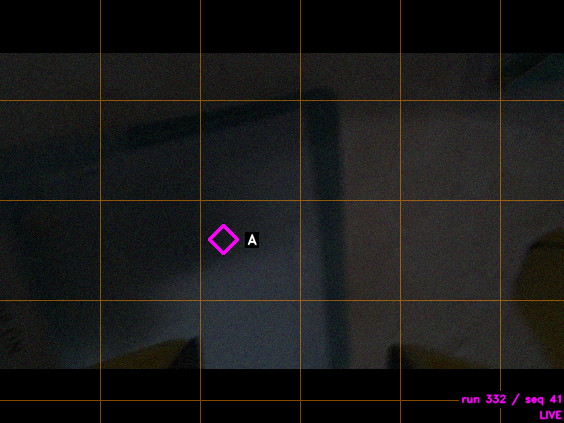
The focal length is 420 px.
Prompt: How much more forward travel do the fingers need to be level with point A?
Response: about 1.0 inches

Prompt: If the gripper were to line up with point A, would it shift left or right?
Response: left

